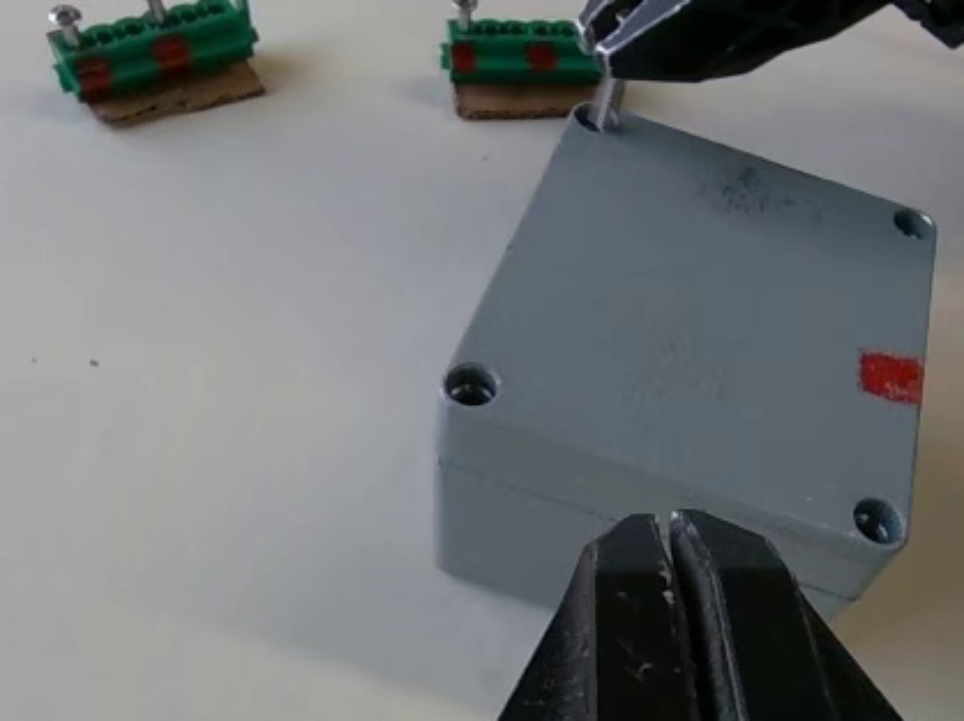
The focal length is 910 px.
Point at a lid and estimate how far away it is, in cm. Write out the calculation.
Position in the image: (706, 305)
Opposite edges: (496, 274), (916, 416)
Size in the image = √((916 - 496)² + (416 - 274)²) = 443 px
Actual size ≈ 7.1 cm
Depth = focal length × actual size / size in the image = 910 × 7.1 / 443 = 14.6 cm
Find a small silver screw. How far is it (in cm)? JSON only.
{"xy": [603, 107], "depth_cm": 16.5}
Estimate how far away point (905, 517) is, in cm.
13.1
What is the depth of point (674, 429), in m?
0.136
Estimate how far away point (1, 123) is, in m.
0.216
